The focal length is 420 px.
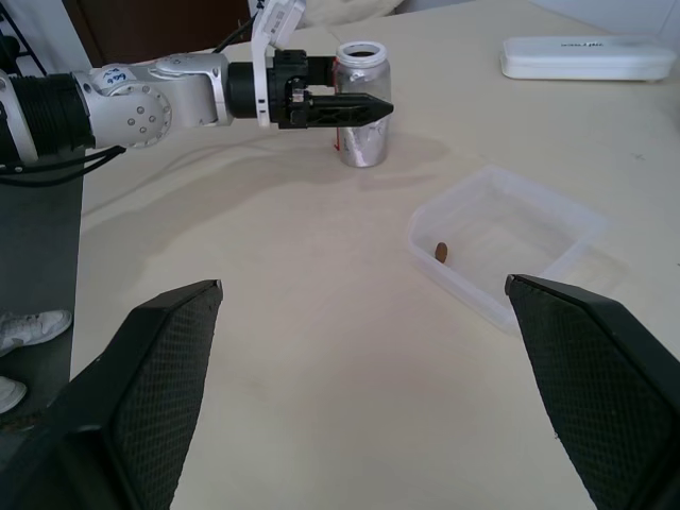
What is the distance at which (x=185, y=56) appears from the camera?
1.152 ft

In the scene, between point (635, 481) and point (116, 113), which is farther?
point (116, 113)

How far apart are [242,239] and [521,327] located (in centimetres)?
30.6

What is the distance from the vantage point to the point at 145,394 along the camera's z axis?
0.204 feet

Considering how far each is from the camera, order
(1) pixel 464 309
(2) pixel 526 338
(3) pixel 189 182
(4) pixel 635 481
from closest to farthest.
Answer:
(4) pixel 635 481
(2) pixel 526 338
(1) pixel 464 309
(3) pixel 189 182

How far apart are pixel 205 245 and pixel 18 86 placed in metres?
0.17

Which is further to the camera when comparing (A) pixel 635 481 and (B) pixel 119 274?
(B) pixel 119 274

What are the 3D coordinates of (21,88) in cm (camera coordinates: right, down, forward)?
(-21.9, -11.7, 29.3)

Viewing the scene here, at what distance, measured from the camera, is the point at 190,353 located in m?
0.08

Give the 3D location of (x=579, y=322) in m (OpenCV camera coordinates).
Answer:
(0.044, 0.012, 0.075)

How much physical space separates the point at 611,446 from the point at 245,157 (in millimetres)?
446

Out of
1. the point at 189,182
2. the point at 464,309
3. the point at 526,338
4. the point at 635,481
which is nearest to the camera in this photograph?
the point at 635,481

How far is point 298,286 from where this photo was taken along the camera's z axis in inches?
13.07

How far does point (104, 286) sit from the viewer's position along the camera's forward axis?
0.35 meters

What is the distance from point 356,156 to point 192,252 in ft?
0.61

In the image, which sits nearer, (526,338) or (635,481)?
(635,481)

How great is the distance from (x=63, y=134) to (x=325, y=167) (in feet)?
0.77

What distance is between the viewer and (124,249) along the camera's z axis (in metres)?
0.38

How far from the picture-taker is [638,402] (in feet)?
0.20

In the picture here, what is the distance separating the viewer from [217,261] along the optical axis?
14.11 inches

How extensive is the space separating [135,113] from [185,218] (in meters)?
0.11

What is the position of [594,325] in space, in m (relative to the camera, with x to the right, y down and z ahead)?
(0.044, 0.012, 0.070)

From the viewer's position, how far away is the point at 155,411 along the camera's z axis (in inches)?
2.59
